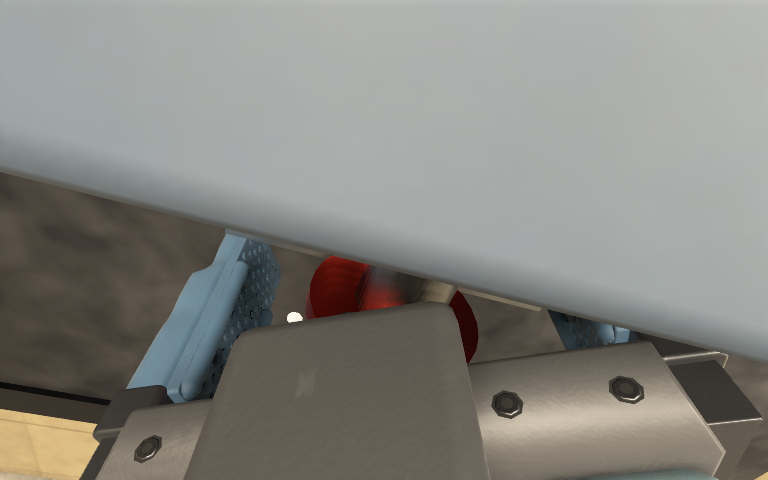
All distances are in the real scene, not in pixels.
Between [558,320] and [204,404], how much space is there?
92 mm

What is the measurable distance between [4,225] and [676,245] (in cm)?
31.4

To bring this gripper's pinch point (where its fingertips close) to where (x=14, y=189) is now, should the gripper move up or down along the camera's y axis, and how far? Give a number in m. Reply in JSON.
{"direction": "up", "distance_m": 0.021}

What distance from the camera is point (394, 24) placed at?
2.2 centimetres

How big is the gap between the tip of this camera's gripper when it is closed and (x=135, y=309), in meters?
0.210

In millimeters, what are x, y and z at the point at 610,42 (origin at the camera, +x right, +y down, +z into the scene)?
(12, -11, 22)

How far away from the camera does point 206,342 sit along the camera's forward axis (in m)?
0.106

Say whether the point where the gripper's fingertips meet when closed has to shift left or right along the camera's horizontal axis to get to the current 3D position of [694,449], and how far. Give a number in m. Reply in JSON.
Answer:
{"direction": "right", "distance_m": 0.039}

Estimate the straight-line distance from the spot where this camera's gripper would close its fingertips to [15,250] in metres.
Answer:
0.238

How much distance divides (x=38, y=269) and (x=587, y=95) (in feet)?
1.059

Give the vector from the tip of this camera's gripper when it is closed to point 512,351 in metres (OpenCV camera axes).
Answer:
(0.091, 0.087, 0.145)

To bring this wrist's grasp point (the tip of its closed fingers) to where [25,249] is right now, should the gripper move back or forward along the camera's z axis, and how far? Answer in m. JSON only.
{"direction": "forward", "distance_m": 0.088}

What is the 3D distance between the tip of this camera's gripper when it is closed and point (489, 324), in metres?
0.159

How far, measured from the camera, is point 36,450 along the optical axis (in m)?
1.926

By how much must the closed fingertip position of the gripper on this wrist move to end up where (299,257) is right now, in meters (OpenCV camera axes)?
(-0.053, 0.017, 0.093)

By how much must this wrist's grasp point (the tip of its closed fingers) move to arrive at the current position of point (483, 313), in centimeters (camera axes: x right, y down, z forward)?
(6.5, 5.5, 12.2)

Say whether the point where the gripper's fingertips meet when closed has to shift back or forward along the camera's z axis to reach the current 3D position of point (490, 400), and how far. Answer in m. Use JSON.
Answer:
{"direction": "back", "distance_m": 0.092}

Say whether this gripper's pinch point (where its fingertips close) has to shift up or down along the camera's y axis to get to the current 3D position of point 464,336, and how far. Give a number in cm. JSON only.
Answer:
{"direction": "down", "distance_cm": 3.4}

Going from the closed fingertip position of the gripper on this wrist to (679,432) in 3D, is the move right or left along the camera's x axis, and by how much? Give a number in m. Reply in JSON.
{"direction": "right", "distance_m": 0.038}

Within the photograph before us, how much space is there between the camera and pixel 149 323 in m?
0.283
